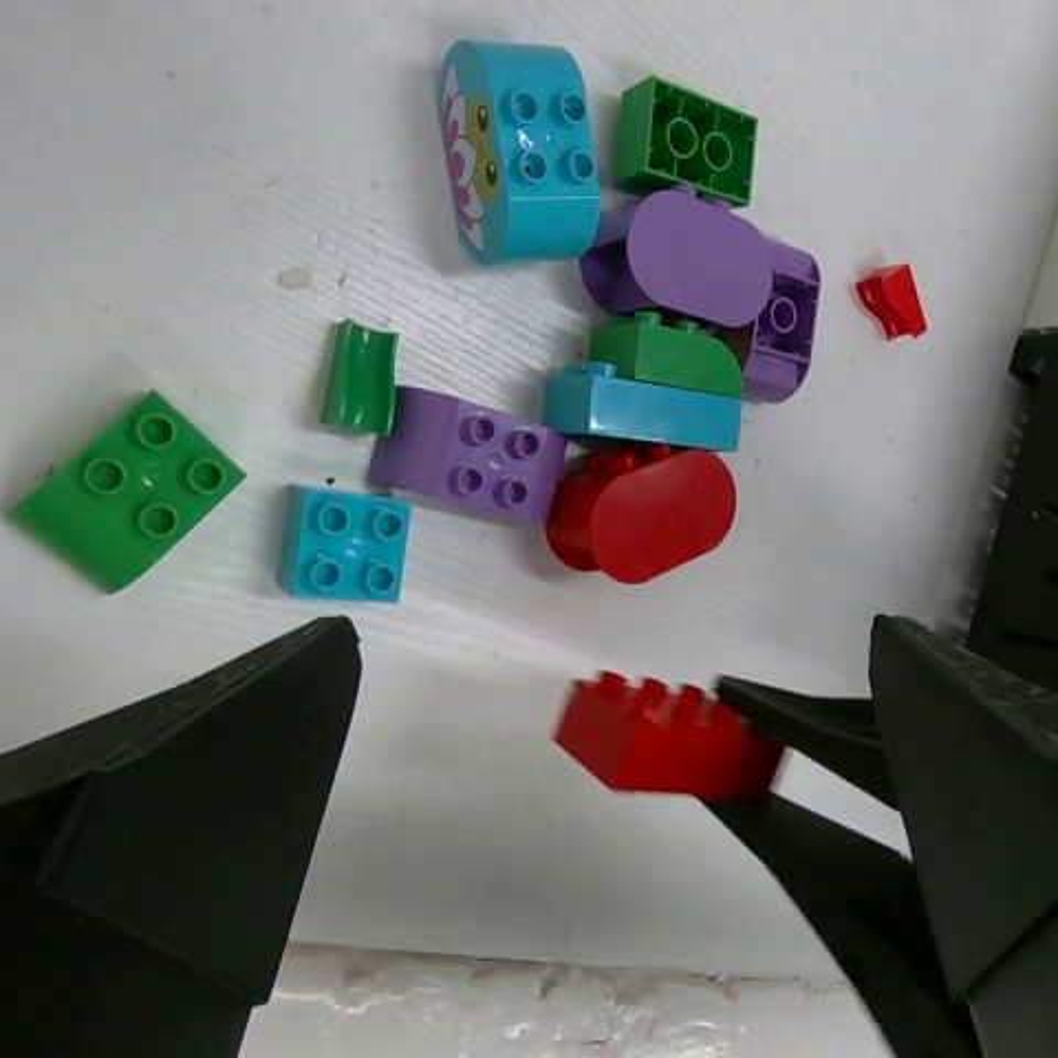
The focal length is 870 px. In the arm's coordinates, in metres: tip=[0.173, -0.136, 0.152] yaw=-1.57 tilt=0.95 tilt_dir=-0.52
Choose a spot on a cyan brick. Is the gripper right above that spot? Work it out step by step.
Cyan brick: pixel (347, 541)
Going straight down, the gripper lands at: (374, 562)
Error right in the picture ≈ -0.008 m
Error up in the picture ≈ 0.006 m
Picture right, in the arm's axes = (cos(yaw), sin(yaw)) = (cos(-1.57), sin(-1.57)) = (0.001, -1.000)
Picture up, in the arm's axes = (-sin(yaw), cos(yaw)) = (1.000, 0.001)
Move = error right × picture right + error up × picture up = -0.008 × (0.001, -1.000) + 0.006 × (1.000, 0.001) = (0.006, 0.008) m
New position = tip + move = (0.173, -0.136) + (0.006, 0.008) = (0.179, -0.128) m
Length of the move = √(0.006² + 0.008²) = 0.010 m
Lined up (within 0.02 m)? 0.010 < 0.02, so yes
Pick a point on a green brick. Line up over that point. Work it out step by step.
Green brick: pixel (128, 488)
Going straight down, the gripper lands at: (374, 562)
Error right in the picture ≈ -0.062 m
Error up in the picture ≈ 0.023 m
Picture right, in the arm's axes = (cos(yaw), sin(yaw)) = (cos(-1.57), sin(-1.57)) = (0.001, -1.000)
Picture up, in the arm's axes = (-sin(yaw), cos(yaw)) = (1.000, 0.001)
Move = error right × picture right + error up × picture up = -0.062 × (0.001, -1.000) + 0.023 × (1.000, 0.001) = (0.023, 0.062) m
New position = tip + move = (0.173, -0.136) + (0.023, 0.062) = (0.196, -0.074) m
Length of the move = √(0.023² + 0.062²) = 0.066 m
Already lined up (within 0.02 m)? 0.066 ≥ 0.02, so no
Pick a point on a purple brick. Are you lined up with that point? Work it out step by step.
Purple brick: pixel (470, 448)
Going straight down, the gripper lands at: (374, 562)
Error right in the picture ≈ 0.030 m
Error up in the picture ≈ 0.033 m
Picture right, in the arm's axes = (cos(yaw), sin(yaw)) = (cos(-1.57), sin(-1.57)) = (0.001, -1.000)
Picture up, in the arm's axes = (-sin(yaw), cos(yaw)) = (1.000, 0.001)
Move = error right × picture right + error up × picture up = 0.030 × (0.001, -1.000) + 0.033 × (1.000, 0.001) = (0.033, -0.030) m
New position = tip + move = (0.173, -0.136) + (0.033, -0.030) = (0.206, -0.166) m
Length of the move = √(0.033² + (-0.030)²) = 0.045 m
Lined up (within 0.02 m)? 0.045 ≥ 0.02, so no
